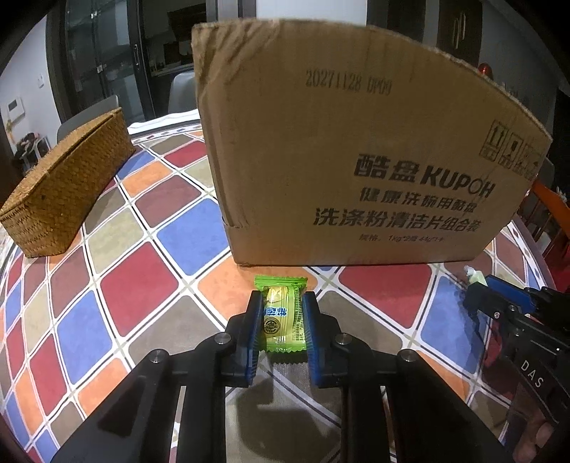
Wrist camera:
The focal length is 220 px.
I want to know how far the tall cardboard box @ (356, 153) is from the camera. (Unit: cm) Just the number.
8.4

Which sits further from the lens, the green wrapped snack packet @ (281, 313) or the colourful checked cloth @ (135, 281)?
colourful checked cloth

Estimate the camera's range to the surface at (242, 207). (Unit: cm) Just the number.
11.1

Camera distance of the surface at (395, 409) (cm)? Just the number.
5.0

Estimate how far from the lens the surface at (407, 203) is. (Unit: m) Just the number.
0.106

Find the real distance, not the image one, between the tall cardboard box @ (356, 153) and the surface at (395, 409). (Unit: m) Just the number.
0.100

